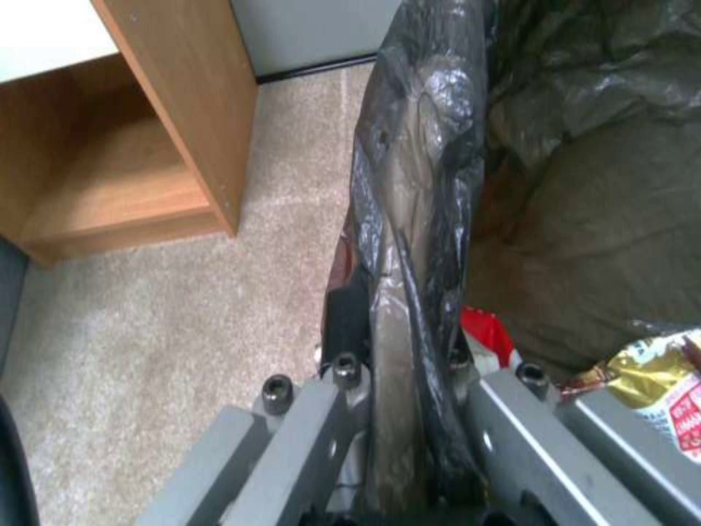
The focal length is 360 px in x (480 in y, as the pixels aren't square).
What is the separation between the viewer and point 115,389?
56.3 centimetres

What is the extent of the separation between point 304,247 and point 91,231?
0.38m

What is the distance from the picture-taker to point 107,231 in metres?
0.64

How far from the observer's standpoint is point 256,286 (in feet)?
1.92

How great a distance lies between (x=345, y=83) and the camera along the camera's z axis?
2.429 feet

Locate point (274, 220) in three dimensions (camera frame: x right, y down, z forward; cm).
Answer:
(-13.2, -6.0, 63.0)

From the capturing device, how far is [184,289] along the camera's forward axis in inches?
24.10

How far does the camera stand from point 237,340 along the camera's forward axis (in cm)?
55.5

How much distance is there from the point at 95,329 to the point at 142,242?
0.448 ft

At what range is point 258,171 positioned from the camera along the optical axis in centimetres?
68.2

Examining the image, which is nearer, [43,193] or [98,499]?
[98,499]

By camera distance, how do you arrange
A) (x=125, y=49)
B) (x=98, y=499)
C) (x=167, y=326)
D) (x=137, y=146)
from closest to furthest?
1. (x=125, y=49)
2. (x=98, y=499)
3. (x=167, y=326)
4. (x=137, y=146)

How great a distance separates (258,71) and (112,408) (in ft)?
1.79

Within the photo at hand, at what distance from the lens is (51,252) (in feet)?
2.17

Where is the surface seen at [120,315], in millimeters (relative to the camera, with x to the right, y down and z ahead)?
(-398, 64, 616)

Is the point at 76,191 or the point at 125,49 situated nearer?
the point at 125,49

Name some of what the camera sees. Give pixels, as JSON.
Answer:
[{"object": "bag liner", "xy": [417, 219]}]

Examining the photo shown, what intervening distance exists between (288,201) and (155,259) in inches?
10.12
